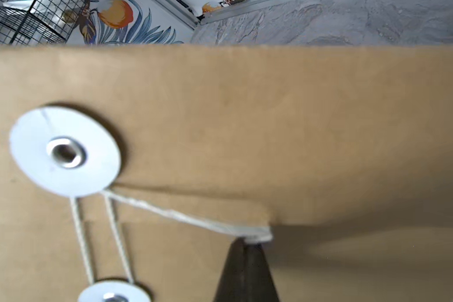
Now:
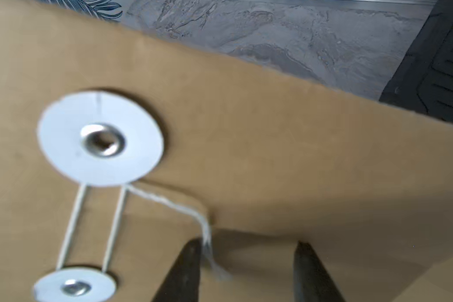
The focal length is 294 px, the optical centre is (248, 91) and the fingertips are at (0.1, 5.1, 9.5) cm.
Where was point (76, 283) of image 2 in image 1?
[115, 297]
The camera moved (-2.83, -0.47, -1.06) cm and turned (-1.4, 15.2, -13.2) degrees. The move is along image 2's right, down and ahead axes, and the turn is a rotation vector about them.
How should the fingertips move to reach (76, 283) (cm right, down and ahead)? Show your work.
Same point in image 1: (115, 297)
Lens distortion: small
Corrected for the turn = (115, 297) rotated by (1.4, -15.2, 13.2) degrees = (-46, 275)
Disparity in x = -46 - 76 = -122 px
Pixels from centre = -46 - 248 = -294 px
Depth = (focal length · move right - pixels from centre · move ahead) / disparity = (294 · (-2.83) - (-294) · (-1.06)) / (-122) = (-832.02 - 311.64) / (-122) = -1143.66 / (-122) = 9.4 cm
Right of the camera ≈ -5.4 cm
Down from the camera ≈ 5.7 cm
From the fingertips = (right, down, depth) - fingertips = (-5.4, 5.7, 9.4) - (0.1, 5.1, 9.5) = (-5.5, 0.6, -0.1) cm
Would the fingertips close on that exact spot? no
